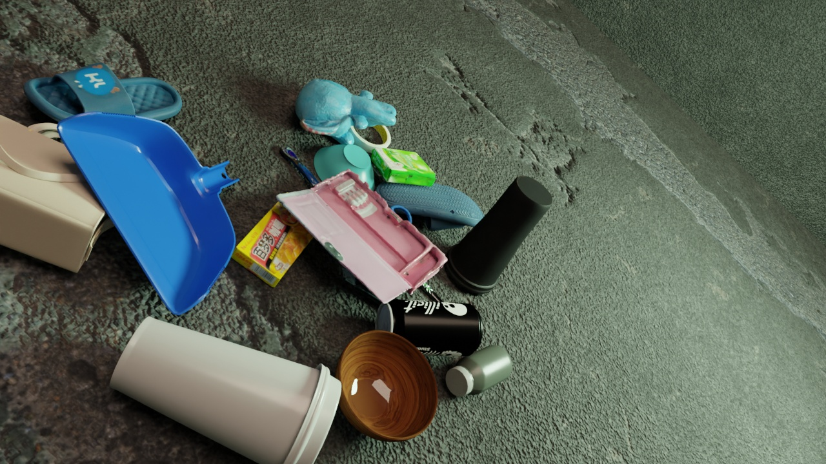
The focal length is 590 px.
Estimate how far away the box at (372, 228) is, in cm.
90.6
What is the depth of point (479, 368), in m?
0.883
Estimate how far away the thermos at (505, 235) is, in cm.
102.0
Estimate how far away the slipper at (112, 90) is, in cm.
82.7
